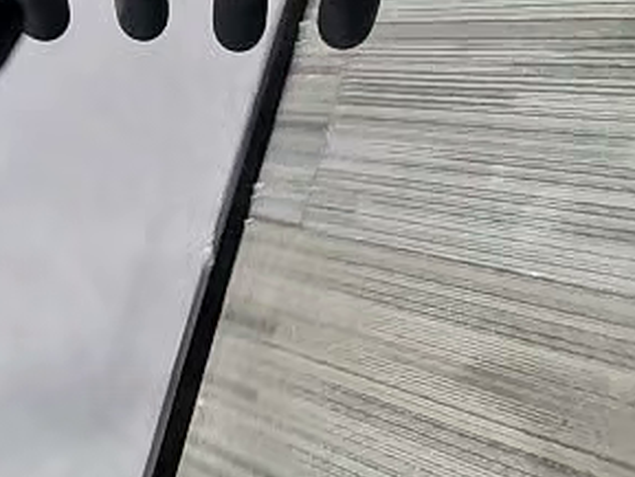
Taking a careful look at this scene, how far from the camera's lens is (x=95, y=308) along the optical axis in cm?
61.9

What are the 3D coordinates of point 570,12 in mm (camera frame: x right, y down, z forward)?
(240, -222, 724)

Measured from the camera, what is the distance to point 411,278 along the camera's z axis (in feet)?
2.403

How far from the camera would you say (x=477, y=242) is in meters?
0.710

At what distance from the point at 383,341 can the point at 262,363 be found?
14.4 cm

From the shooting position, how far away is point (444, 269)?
0.719 metres

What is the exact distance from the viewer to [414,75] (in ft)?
2.577

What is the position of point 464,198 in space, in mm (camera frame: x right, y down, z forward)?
(141, -40, 727)

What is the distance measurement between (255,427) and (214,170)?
0.932 feet

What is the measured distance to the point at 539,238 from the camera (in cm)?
68.6

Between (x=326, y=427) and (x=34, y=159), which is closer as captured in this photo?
(x=34, y=159)

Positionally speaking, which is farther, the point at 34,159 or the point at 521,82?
the point at 521,82

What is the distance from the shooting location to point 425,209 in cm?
74.4

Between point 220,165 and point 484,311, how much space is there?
0.294 meters

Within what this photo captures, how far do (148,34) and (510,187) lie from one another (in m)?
0.574

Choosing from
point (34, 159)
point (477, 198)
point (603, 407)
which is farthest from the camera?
point (477, 198)

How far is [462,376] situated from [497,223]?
0.149 metres

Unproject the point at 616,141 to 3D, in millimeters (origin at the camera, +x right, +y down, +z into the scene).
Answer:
(259, -88, 676)

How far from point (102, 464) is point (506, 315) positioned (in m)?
0.410

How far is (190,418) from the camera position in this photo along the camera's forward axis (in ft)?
2.607

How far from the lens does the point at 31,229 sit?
53.5 cm

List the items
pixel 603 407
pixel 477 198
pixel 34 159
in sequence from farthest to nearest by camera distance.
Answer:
1. pixel 477 198
2. pixel 603 407
3. pixel 34 159

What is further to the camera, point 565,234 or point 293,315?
point 293,315
